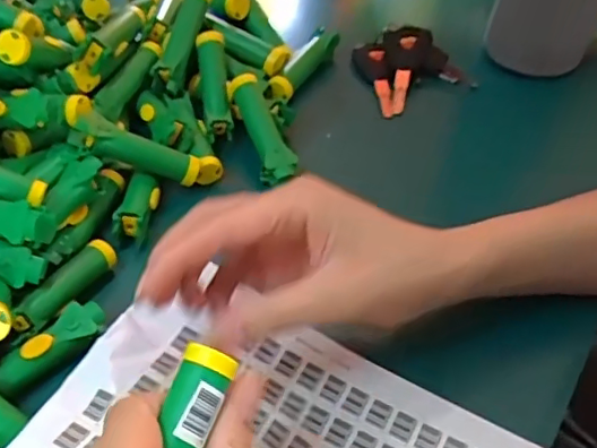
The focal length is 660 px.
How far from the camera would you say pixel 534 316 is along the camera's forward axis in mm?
382

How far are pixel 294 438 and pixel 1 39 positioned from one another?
0.940 feet

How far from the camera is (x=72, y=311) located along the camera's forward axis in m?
0.333

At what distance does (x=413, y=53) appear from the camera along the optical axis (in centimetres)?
52.0

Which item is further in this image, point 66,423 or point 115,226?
point 115,226

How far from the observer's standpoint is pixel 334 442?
32.5 centimetres

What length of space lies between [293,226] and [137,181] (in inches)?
6.17

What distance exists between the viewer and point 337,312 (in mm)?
291

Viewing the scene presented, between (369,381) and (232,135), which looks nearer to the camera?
(369,381)

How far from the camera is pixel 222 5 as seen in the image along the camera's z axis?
1.669ft

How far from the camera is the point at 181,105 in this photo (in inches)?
18.31

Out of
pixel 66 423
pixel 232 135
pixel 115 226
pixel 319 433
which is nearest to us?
pixel 66 423

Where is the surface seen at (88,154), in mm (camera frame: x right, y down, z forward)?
(-125, -41, 387)

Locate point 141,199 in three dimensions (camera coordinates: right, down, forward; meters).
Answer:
(-0.098, -0.014, 0.404)

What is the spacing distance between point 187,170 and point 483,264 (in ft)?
0.618

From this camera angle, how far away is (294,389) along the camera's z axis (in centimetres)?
33.9

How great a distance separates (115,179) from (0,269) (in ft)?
0.353

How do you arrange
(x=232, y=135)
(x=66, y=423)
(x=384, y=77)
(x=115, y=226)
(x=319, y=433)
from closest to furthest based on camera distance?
(x=66, y=423) → (x=319, y=433) → (x=115, y=226) → (x=232, y=135) → (x=384, y=77)

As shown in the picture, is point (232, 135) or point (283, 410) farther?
point (232, 135)

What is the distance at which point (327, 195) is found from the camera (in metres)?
0.298

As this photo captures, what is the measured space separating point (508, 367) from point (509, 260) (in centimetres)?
8.3

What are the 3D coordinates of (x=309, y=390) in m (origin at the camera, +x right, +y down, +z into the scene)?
(0.005, 0.087, 0.340)

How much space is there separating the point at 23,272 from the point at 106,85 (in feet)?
0.529
